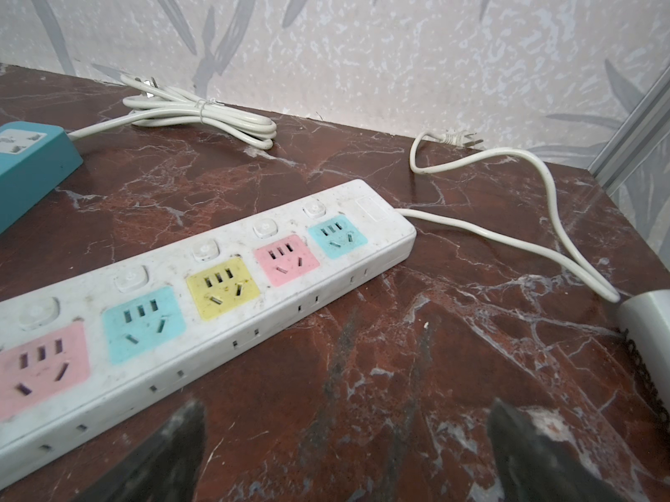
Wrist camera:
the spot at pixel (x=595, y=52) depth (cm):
33.1
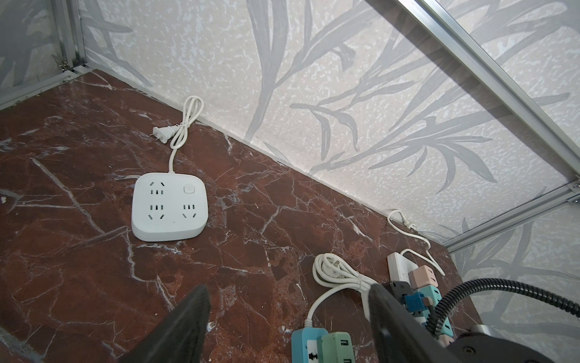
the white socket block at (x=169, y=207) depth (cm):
29.9
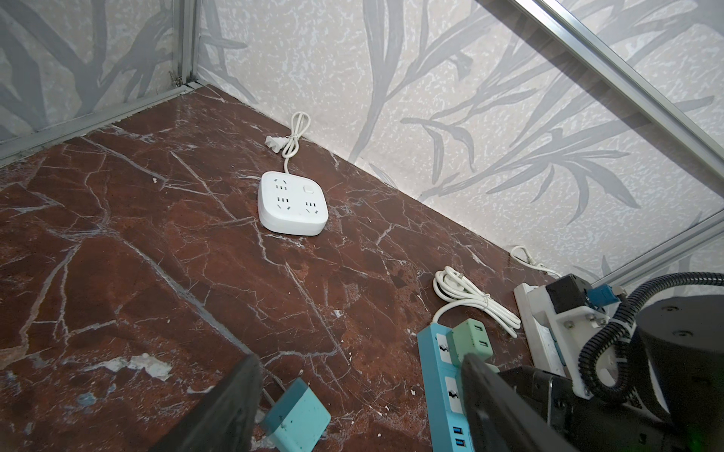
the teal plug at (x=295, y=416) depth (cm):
21.2
